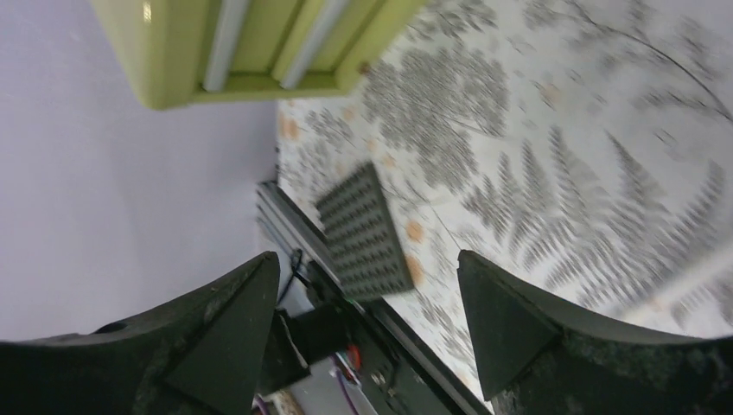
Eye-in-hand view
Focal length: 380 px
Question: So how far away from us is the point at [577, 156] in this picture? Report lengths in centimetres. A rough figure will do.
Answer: 20 centimetres

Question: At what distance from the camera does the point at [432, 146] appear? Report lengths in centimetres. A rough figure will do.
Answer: 29 centimetres

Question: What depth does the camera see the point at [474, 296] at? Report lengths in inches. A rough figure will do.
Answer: 5 inches

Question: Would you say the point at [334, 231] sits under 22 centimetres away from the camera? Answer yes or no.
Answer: no

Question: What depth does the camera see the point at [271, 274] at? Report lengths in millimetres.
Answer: 137 millimetres

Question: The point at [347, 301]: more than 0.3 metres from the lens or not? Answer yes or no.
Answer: yes

